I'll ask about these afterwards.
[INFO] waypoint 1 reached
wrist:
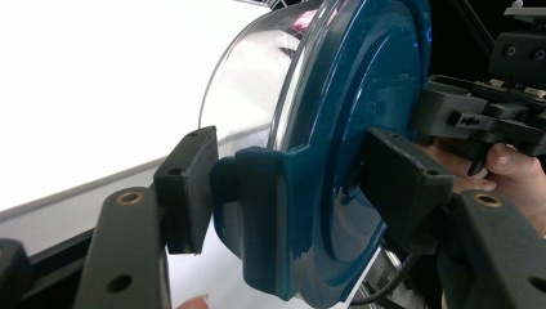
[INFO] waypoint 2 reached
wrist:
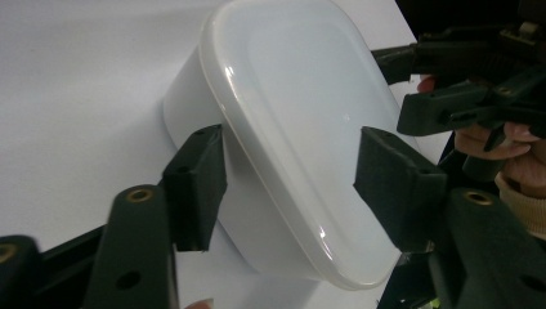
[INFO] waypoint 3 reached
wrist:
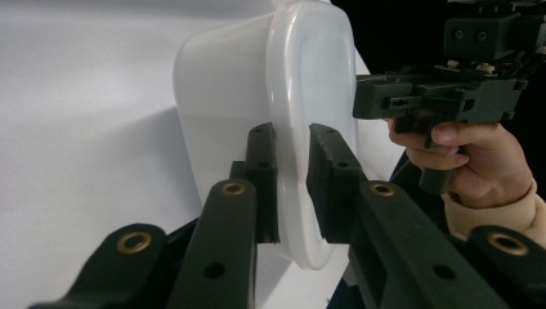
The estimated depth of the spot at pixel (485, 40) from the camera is 20.2 centimeters.
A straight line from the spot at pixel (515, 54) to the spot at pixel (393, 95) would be 10.5 centimeters long.
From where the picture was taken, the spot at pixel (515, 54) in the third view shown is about 20.3 centimeters away.
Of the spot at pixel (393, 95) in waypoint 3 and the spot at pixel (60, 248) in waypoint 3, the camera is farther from the spot at pixel (393, 95) in waypoint 3.
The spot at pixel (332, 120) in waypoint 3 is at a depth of 17.6 centimeters.
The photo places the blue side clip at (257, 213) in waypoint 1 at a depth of 8.2 centimeters.
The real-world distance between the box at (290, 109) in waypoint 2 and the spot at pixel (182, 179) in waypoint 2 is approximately 5.2 centimeters.
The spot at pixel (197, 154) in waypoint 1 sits 8.4 centimeters from the camera.
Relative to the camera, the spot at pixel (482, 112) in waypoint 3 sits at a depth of 18.5 centimeters.
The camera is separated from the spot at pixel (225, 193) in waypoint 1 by 9.4 centimeters.
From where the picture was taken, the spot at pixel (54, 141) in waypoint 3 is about 12.7 centimeters away.
